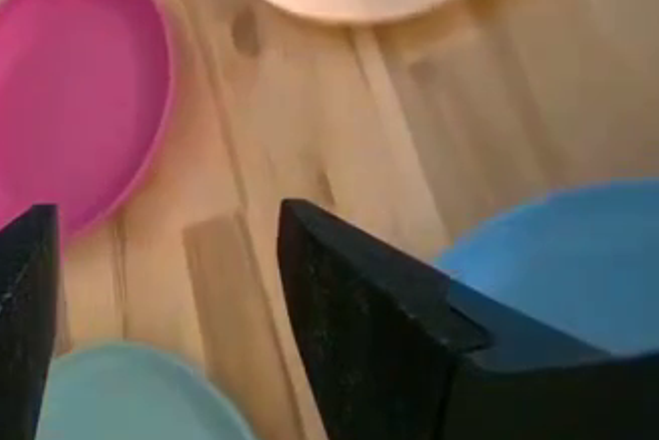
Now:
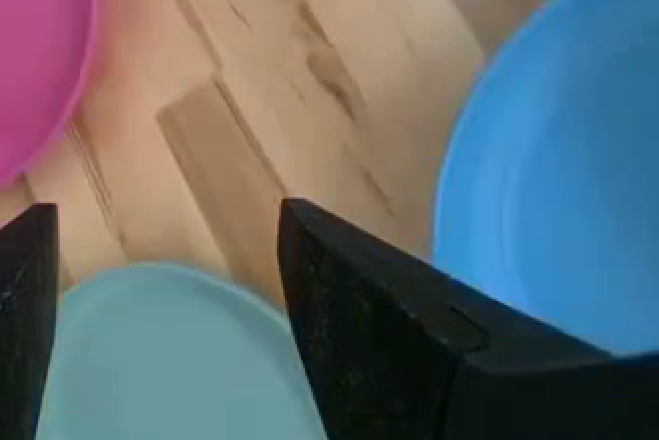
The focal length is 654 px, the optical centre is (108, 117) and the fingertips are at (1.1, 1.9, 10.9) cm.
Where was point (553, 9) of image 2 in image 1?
[499, 216]
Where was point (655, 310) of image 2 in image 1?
out of view
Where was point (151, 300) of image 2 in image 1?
[134, 380]
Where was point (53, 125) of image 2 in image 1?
[99, 210]
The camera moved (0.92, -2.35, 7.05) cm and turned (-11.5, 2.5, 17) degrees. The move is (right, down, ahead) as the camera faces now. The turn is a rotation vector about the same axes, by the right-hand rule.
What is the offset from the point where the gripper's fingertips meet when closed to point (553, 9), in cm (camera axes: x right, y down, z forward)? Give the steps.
Same point in image 1: (499, 216)
Lens distortion: small
With the camera's turn undone = (499, 216) rotated by (11.5, -2.5, -17) degrees = (457, -27)
Disparity in x = 457 - 553 = -96 px
Pixels from centre = 457 - 108 = 349 px
Depth = (focal length * move right - pixels from centre * move ahead) / disparity = (654 * 0.92 - 349 * 7.05) / (-96) = (601.68 - 2460.45) / (-96) = -1858.77 / (-96) = 19.4 cm
Right of the camera = (x - centre x) * depth / focal length = (553 - 108) * 19.4 / 654 = 13.2 cm
Down from the camera = (y - centre y) * depth / focal length = (9 - 117) * 19.4 / 654 = -3.2 cm
Offset = (right, down, depth) - fingertips = (13.2, -3.2, 19.4) - (1.1, 1.9, 10.9) = (12.1, -5.1, 8.5) cm
Between the fingers? no
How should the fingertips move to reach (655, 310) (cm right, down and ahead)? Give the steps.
Same point in image 1: out of view, so can't triangulate
Depth ≈ 19.8 cm
Right of the camera ≈ 16.8 cm
Down from the camera ≈ 5.9 cm
Offset = (right, down, depth) - fingertips = (16.8, 5.9, 19.8) - (1.1, 1.9, 10.9) = (15.7, 4.0, 8.9) cm
Between the fingers? no
